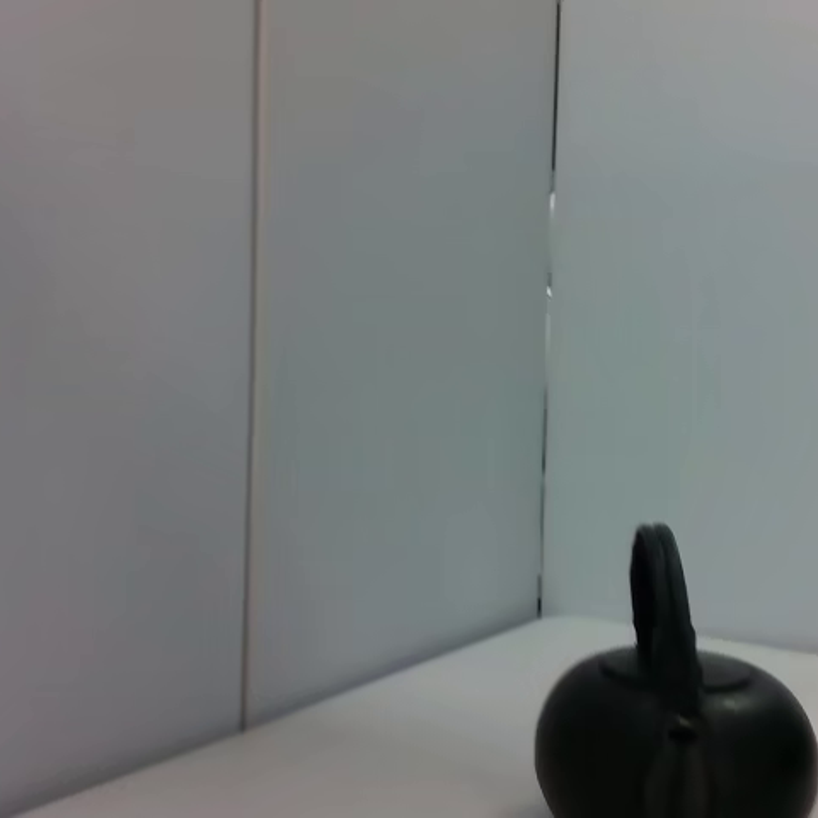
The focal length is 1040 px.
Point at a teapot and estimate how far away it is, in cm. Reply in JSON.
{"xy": [660, 728], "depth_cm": 45.3}
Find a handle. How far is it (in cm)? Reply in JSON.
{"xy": [663, 631], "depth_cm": 46.0}
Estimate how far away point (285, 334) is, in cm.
67.5
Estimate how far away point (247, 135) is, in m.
0.64
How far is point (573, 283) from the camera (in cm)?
95.8
